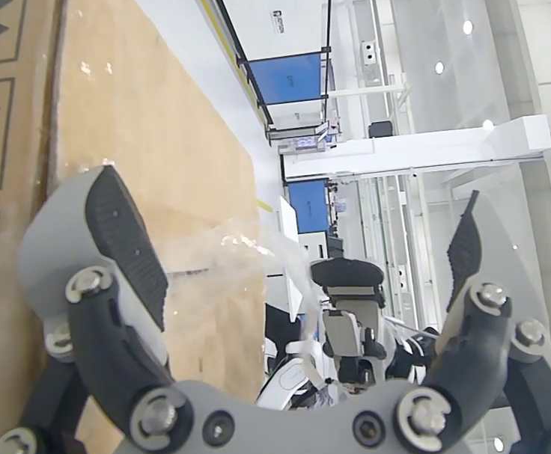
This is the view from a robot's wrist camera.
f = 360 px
Which one is less deep in the scene, the spot at x=357, y=241 or the spot at x=342, y=64?
(1) the spot at x=357, y=241
(2) the spot at x=342, y=64
(2)
Measured from the camera, is the spot at x=96, y=368 farther than the spot at x=402, y=44?
(1) No
(2) Yes
(1)
What's the depth of the spot at x=367, y=270 in this frame?
(1) 28.0 centimetres
(2) 18.1 centimetres
(1)
please estimate depth for the spot at x=133, y=374
(1) 7.0 centimetres
(2) 11.9 centimetres
(1)
